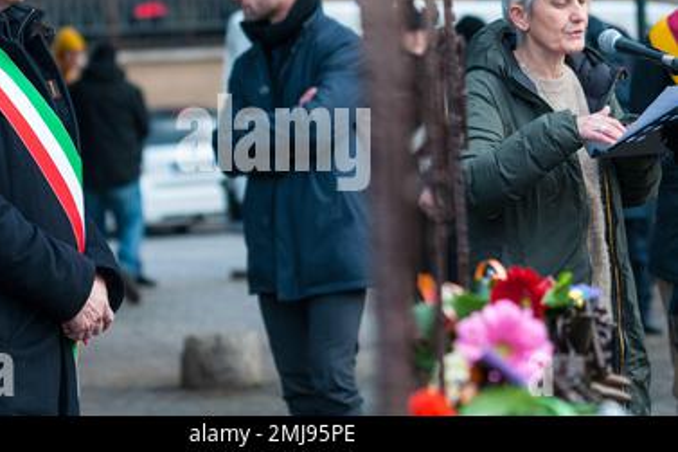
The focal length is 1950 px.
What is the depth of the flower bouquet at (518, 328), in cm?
348.4
